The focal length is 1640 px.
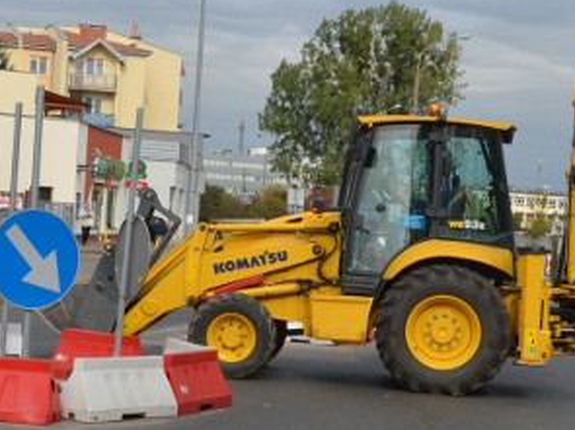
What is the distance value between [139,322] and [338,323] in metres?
2.12

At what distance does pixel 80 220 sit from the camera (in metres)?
67.0

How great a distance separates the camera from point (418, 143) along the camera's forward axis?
16.4m

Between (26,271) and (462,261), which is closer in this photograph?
(26,271)

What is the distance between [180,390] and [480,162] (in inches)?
183

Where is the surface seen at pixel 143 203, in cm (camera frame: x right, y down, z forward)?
(-148, -12, 1678)

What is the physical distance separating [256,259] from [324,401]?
7.22ft

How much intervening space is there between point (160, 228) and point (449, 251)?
13.3 ft

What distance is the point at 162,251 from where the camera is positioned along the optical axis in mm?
17384

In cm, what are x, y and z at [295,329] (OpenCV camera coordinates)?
(8, 115, 1649)

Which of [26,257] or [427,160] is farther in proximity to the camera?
[427,160]

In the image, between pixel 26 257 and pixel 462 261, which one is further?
pixel 462 261

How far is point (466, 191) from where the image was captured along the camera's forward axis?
1637 centimetres

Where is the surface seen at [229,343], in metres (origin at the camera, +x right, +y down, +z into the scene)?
(-0.58, 1.27, 16.22)

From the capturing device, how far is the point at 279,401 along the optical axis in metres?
14.7

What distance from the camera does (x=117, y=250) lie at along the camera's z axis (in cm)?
1421

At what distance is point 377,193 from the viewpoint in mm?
16447

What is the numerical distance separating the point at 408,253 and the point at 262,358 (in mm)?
1759

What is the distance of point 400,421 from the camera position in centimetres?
1368

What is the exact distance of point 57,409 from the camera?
12.5 metres

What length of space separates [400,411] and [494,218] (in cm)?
285
